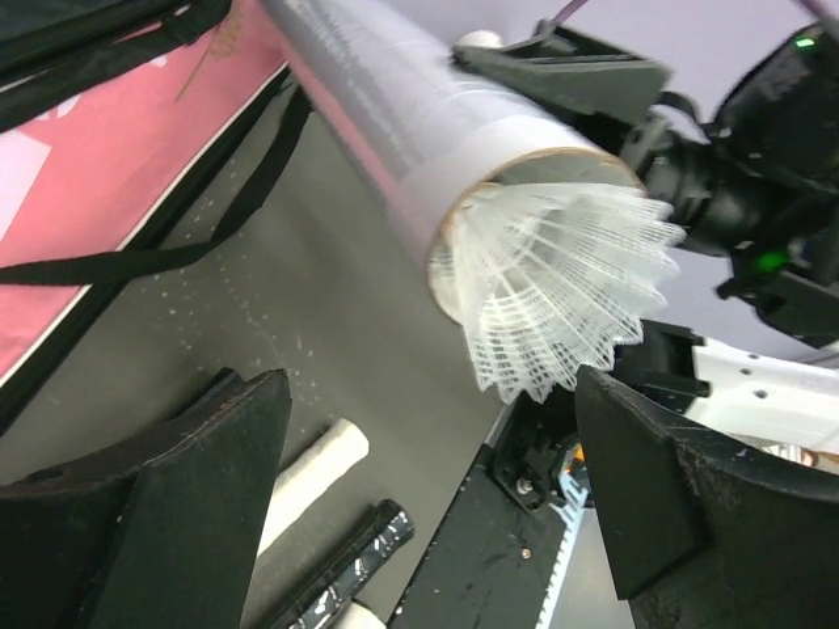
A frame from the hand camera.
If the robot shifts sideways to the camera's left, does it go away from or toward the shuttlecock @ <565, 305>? away from
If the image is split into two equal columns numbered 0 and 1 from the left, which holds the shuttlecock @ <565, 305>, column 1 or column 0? column 1
